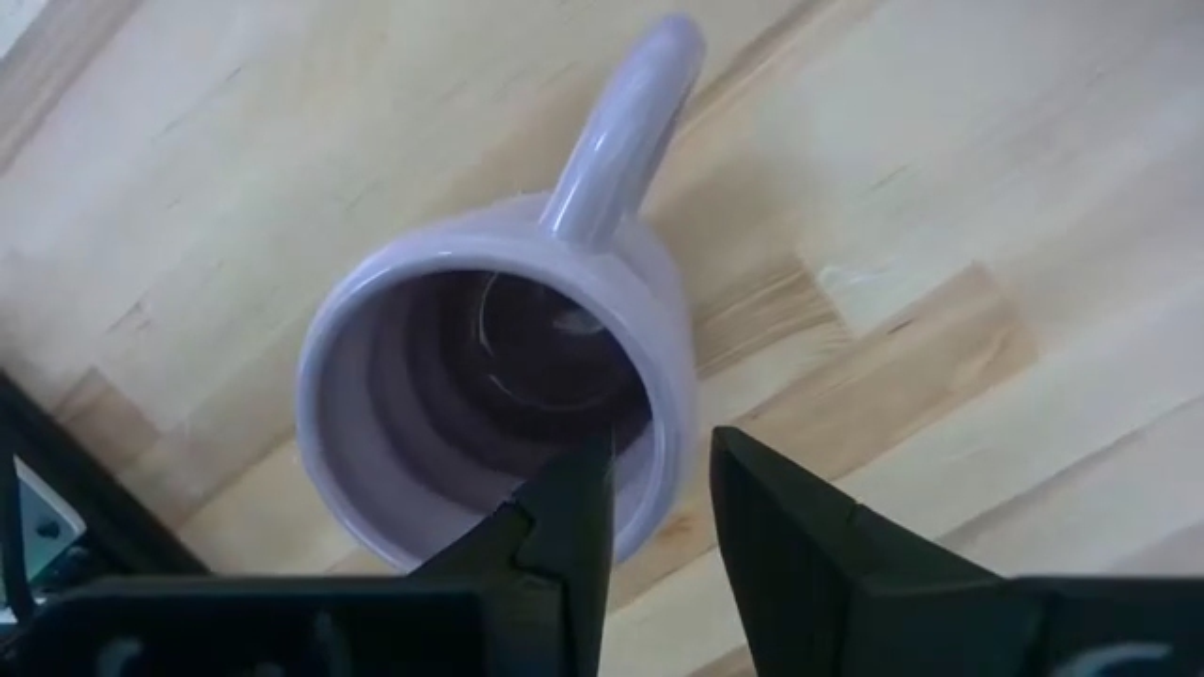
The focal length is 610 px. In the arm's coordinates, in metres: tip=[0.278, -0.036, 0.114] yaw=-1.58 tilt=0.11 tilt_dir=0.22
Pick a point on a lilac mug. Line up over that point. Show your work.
Lilac mug: at (499, 348)
Going straight down, the gripper lands at: (644, 321)
Offset right in the picture ≈ -0.049 m
Offset up in the picture ≈ -0.005 m
Picture right, in the arm's axes = (cos(yaw), sin(yaw)) = (cos(-1.58), sin(-1.58)) = (-0.009, -1.000)
Picture up, in the arm's axes = (-sin(yaw), cos(yaw)) = (1.000, -0.009)
Move = offset right × picture right + offset up × picture up = -0.049 × (-0.009, -1.000) + (-0.005) × (1.000, -0.009) = (-0.005, 0.049) m
Target = tip + move = (0.278, -0.036) + (-0.005, 0.049) = (0.273, 0.013) m
Length of the move = √((-0.005)² + 0.049²) = 0.049 m
Lined up before moving (within 0.02 m)? 0.049 ≥ 0.02, so no
